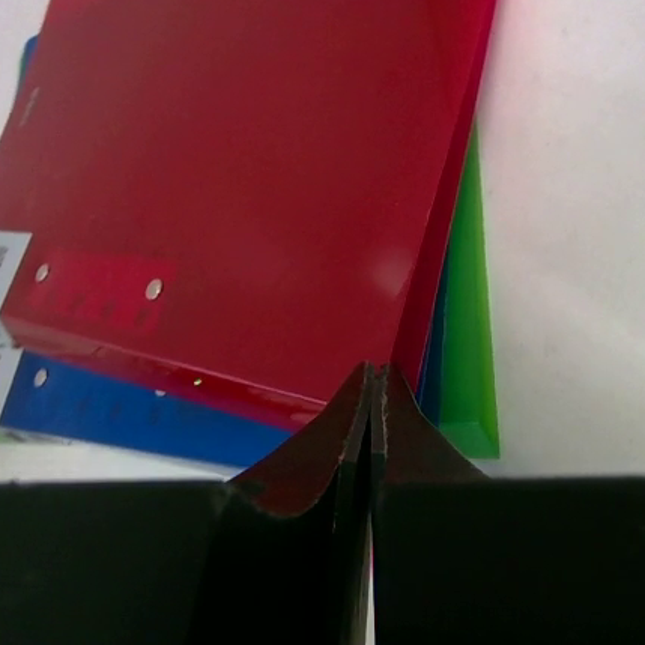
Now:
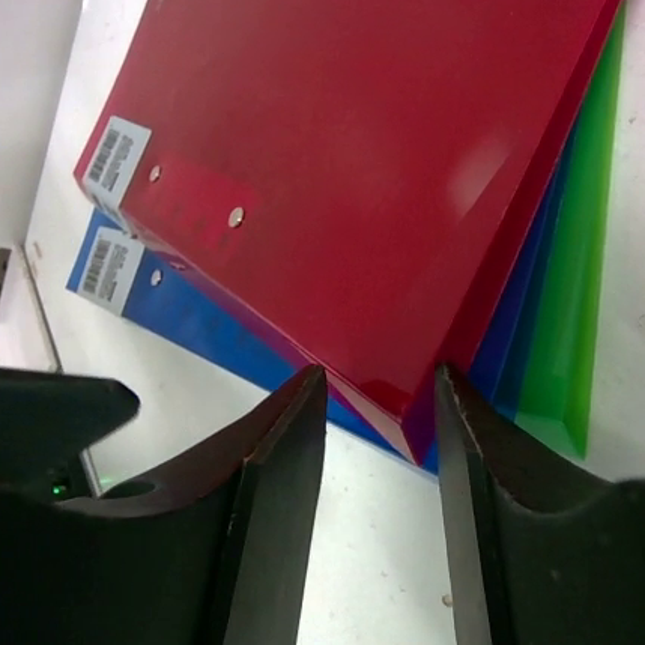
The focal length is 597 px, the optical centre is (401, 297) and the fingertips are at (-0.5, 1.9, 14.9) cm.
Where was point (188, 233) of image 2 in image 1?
[95, 318]
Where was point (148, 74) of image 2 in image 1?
[18, 184]
